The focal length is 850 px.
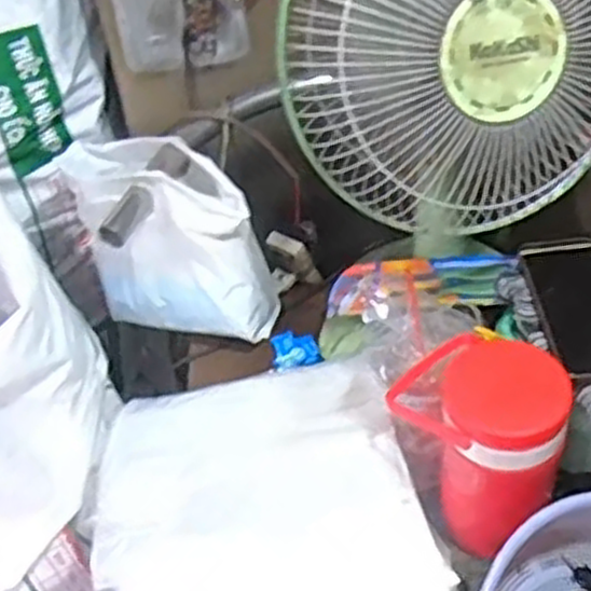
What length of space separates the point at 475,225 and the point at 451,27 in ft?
0.685

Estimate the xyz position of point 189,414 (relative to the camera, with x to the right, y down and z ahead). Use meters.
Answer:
(-0.112, 0.126, 0.907)

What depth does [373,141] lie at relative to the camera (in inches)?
28.83

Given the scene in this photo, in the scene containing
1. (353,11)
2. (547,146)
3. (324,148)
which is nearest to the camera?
(353,11)

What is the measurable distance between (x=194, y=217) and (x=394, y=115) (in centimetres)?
26.7

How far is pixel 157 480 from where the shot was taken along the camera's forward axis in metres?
0.828

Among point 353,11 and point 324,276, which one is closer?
point 353,11

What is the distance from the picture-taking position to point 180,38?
104.8cm

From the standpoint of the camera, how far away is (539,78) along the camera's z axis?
2.344ft

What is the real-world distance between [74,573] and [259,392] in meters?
0.285

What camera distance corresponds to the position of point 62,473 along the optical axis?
0.925 meters

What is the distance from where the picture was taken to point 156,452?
2.823 ft

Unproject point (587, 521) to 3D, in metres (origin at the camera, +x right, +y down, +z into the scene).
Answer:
(0.243, 0.188, 0.709)

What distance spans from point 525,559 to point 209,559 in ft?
0.912

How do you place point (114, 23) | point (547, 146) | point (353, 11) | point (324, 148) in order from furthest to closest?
1. point (114, 23)
2. point (547, 146)
3. point (324, 148)
4. point (353, 11)

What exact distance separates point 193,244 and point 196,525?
293 mm

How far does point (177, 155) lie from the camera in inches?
36.39

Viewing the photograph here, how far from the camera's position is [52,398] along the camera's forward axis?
901 mm

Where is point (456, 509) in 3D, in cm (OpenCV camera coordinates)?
(16.0, 21.2, 84.4)

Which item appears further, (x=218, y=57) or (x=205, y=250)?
(x=218, y=57)

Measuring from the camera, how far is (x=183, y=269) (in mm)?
938

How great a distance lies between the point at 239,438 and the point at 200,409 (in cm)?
7.3

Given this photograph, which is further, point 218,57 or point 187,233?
point 218,57
